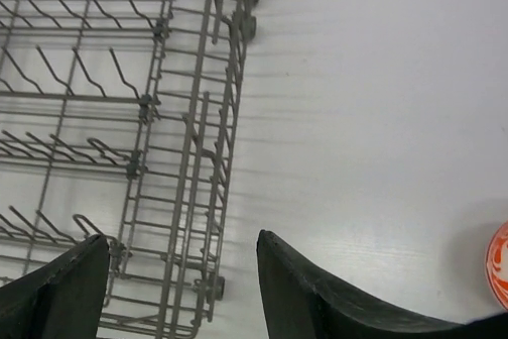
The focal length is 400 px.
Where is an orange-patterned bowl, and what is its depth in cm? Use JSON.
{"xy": [502, 250], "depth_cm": 40.0}
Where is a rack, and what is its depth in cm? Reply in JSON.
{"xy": [95, 89], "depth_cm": 52.1}
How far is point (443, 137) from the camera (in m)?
0.452
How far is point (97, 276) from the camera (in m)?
0.131
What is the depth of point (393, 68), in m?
0.479
